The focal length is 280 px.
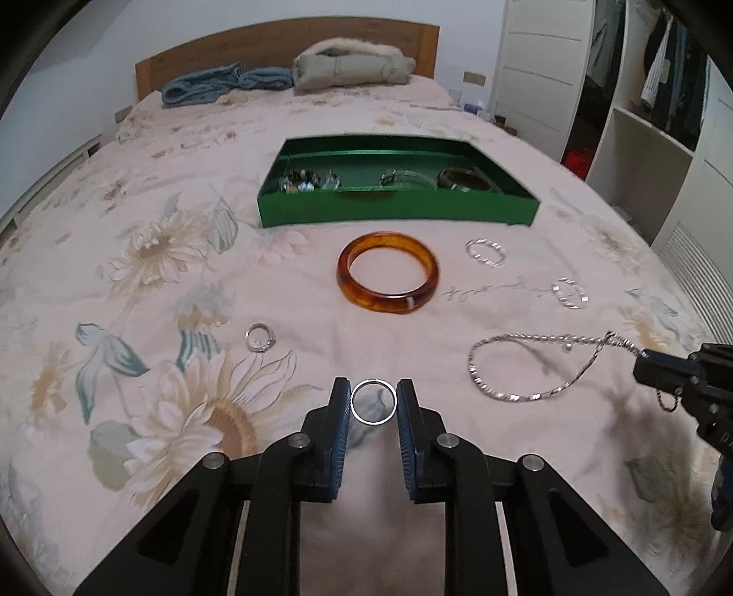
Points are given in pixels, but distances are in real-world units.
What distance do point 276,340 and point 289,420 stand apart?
53 mm

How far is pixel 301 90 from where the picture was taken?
0.91 m

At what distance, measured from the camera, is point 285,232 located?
24.0 centimetres

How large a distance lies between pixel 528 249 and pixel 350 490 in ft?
0.87

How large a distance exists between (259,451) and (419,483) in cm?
9.1

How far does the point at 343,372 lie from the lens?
15.7cm

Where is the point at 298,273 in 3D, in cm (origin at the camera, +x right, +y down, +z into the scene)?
(-5.7, -2.9, 20.7)

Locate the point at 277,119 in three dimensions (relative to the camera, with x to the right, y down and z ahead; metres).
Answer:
(-0.250, -0.505, 0.587)

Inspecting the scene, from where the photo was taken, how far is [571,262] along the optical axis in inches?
9.67

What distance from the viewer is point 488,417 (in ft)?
0.47

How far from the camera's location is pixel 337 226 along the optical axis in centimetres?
24.9

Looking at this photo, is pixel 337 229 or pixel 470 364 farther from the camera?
pixel 337 229

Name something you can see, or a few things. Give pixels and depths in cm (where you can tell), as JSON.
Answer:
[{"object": "small ring", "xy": [259, 337]}, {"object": "green tray", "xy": [394, 208], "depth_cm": 25.4}, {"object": "white wardrobe", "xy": [641, 92]}, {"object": "wooden headboard", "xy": [284, 41]}, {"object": "thin silver ring", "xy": [373, 400]}, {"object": "amber bangle", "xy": [388, 272]}]

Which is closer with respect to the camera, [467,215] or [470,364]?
[470,364]

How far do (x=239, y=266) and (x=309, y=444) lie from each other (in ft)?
0.57

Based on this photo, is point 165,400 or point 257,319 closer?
point 165,400

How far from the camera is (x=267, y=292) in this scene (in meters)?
0.19

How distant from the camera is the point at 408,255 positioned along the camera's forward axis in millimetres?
227
